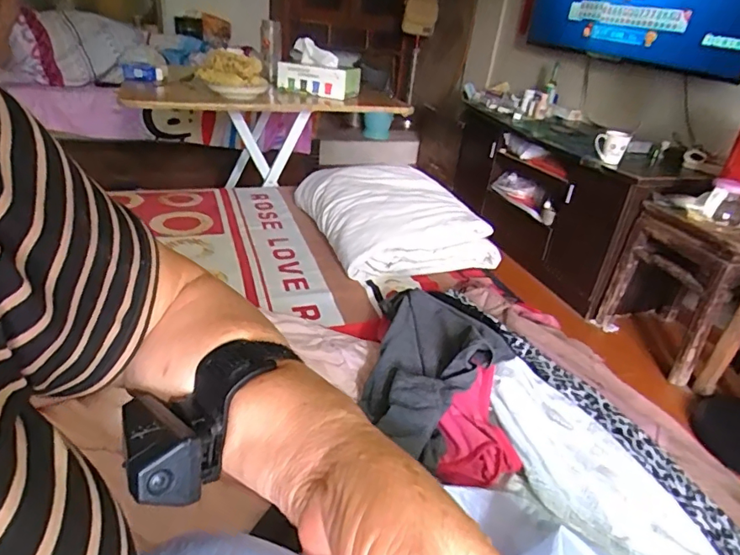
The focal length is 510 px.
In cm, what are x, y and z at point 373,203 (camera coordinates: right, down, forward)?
(0.9, -18.8, 127.9)

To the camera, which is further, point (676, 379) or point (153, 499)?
point (676, 379)

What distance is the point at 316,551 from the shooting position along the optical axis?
0.200 meters

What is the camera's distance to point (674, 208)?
183.3cm

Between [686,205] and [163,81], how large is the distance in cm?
182.6

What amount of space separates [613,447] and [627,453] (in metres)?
0.019

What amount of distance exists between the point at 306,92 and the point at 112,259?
1370 millimetres

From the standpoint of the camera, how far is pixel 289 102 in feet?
5.006

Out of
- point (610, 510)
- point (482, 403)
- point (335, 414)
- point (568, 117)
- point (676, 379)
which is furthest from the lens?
point (568, 117)

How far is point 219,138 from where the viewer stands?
2.690 m

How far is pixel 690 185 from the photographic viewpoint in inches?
69.87

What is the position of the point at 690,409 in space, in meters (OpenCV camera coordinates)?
(1.114, 0.460, 1.754)

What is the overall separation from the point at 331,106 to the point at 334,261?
52.6cm

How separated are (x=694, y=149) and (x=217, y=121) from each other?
2.184 m

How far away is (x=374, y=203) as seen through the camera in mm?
1278

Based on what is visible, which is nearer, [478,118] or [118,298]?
[118,298]

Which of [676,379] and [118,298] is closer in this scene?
[118,298]

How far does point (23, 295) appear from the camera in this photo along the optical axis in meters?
0.208

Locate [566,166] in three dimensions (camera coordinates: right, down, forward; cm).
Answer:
(83.1, -47.2, 214.3)

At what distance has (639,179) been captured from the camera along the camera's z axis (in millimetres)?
1848

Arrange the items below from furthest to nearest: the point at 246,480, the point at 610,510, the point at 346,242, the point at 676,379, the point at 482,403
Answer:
the point at 676,379, the point at 346,242, the point at 482,403, the point at 610,510, the point at 246,480

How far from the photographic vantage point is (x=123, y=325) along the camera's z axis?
27.4 centimetres

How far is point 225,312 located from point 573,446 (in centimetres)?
53.4
